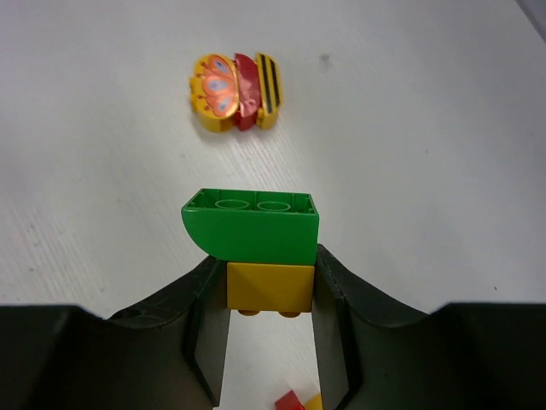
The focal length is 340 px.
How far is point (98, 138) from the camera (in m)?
0.301
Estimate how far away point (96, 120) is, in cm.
30.3
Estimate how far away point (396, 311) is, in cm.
7.3
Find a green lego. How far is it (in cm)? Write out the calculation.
Location: (251, 226)
Edges: (184, 223), (317, 230)
Span in the image = √((317 - 184)² + (230 - 223)²) = 133 px
True span ≈ 4.5 cm
Distance = focal length × true span / span in the image = 340 × 4.5 / 133 = 11.5 cm
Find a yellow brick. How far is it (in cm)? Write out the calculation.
Location: (258, 286)
Edges: (227, 285), (311, 289)
Span in the image = √((311 - 227)² + (289 - 285)²) = 84 px
True span ≈ 3.0 cm
Distance = focal length × true span / span in the image = 340 × 3.0 / 84 = 12.1 cm
